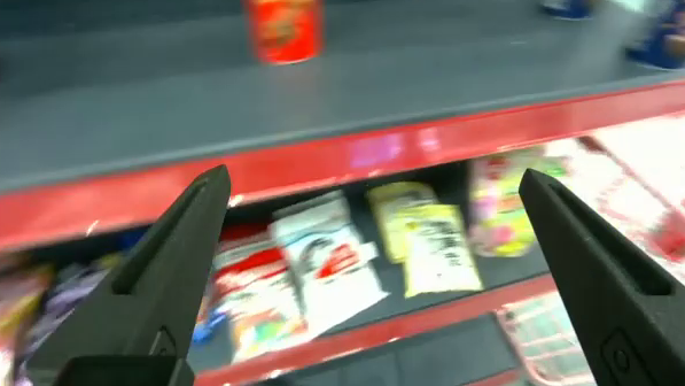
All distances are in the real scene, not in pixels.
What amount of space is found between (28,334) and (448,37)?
2.621 ft

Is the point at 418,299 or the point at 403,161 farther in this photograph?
the point at 418,299

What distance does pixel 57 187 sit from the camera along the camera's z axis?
0.30 m

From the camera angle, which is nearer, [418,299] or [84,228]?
[84,228]

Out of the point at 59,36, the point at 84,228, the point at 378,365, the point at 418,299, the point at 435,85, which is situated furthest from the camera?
the point at 378,365

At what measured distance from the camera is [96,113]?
370mm

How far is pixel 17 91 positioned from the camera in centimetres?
40.1

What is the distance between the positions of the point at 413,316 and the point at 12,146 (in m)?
0.59

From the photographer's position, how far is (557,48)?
1.462ft

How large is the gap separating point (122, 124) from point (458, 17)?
0.44 metres

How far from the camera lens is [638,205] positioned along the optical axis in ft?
2.02

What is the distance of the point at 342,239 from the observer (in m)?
0.70

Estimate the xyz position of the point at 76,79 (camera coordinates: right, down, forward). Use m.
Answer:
(-0.292, -0.124, 0.417)

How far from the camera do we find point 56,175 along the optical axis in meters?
0.30

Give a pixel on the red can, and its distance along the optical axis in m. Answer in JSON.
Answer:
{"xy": [283, 21], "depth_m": 0.399}

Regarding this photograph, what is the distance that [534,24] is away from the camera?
19.69 inches

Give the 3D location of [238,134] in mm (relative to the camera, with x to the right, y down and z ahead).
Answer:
(-93, -51, 337)

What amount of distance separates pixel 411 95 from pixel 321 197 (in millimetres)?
441
